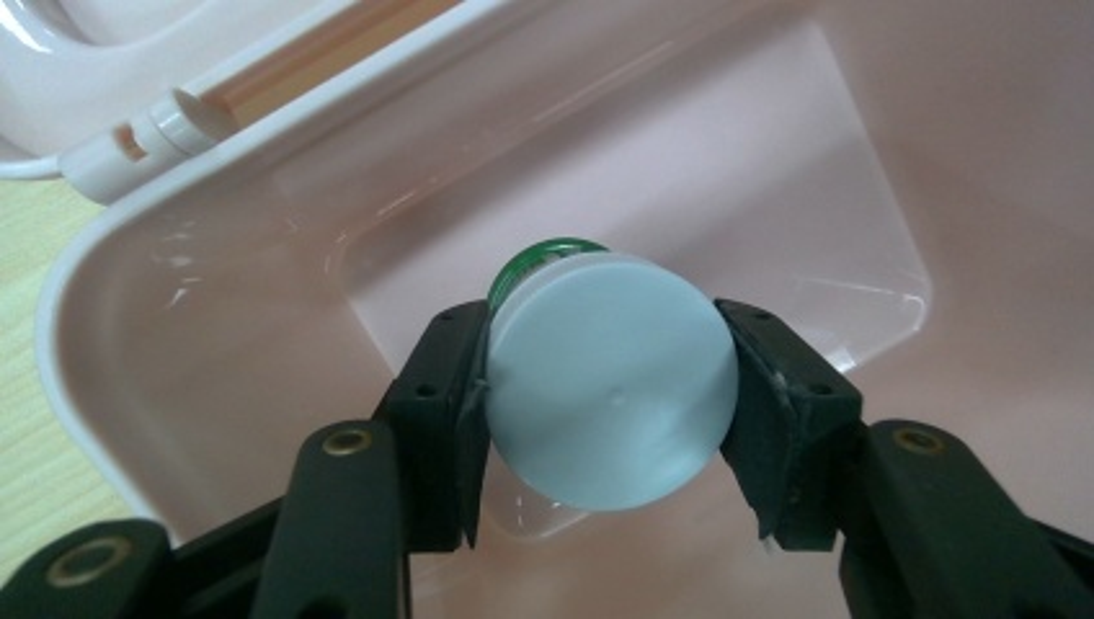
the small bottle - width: 0.04 meters.
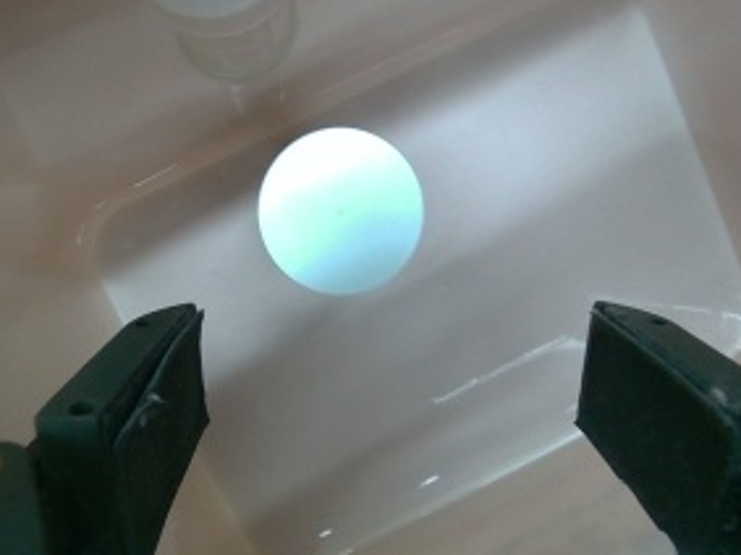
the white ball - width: 0.04 meters.
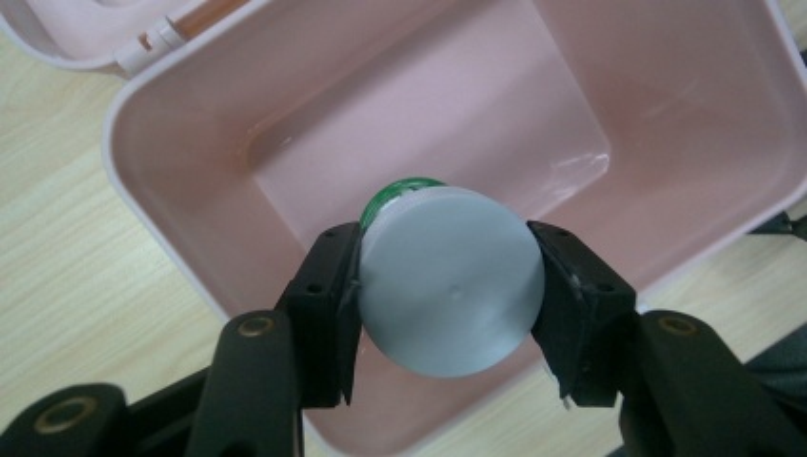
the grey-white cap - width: 0.04 meters.
